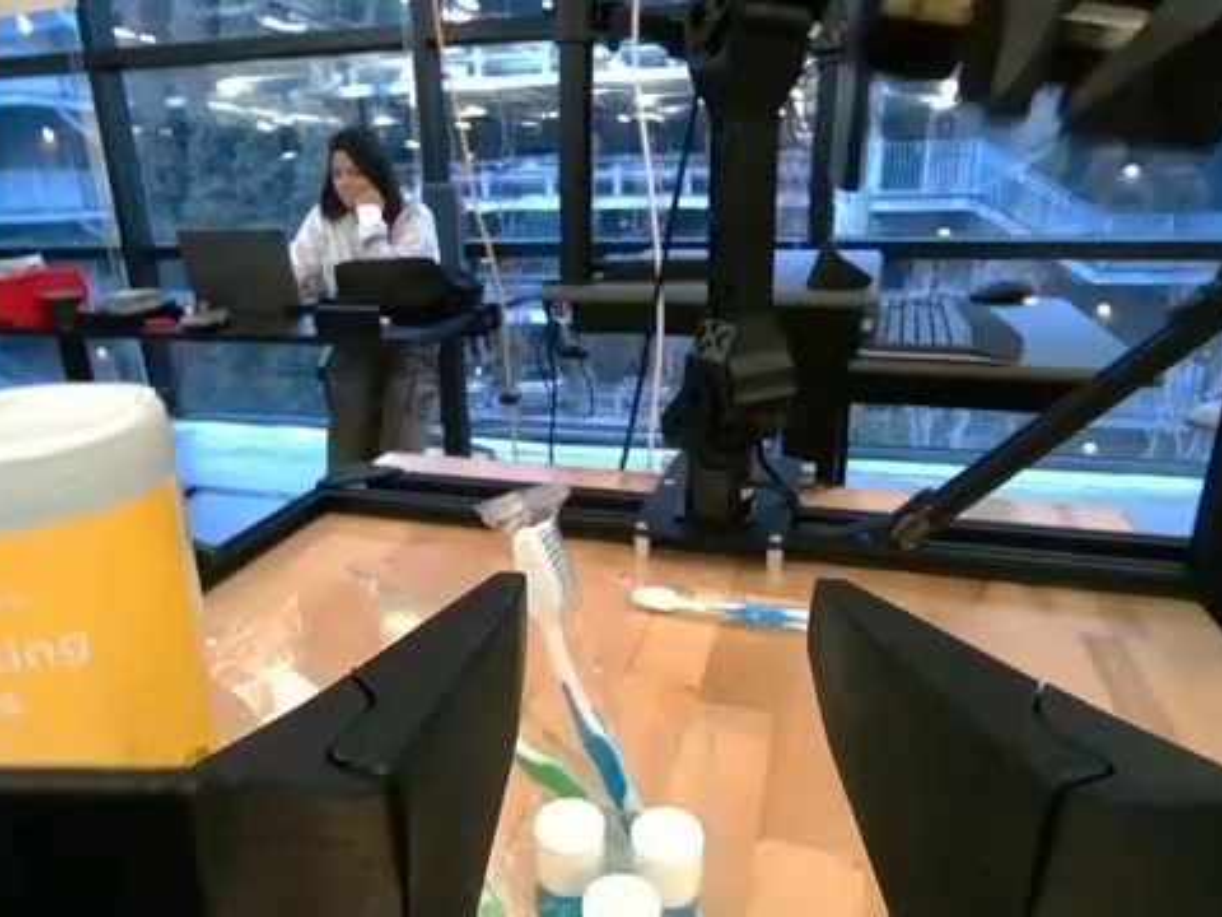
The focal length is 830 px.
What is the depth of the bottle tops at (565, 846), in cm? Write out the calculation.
Real size ≈ 2.2 cm
Edges: (535, 846), (604, 846)
Size in the image = 604 - 535 = 69 px
Distance = focal length · real size / size in the image = 830 · 2.2 / 69 = 26.5 cm
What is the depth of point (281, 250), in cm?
224.7
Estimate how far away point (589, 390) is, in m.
2.751
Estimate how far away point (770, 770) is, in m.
0.428
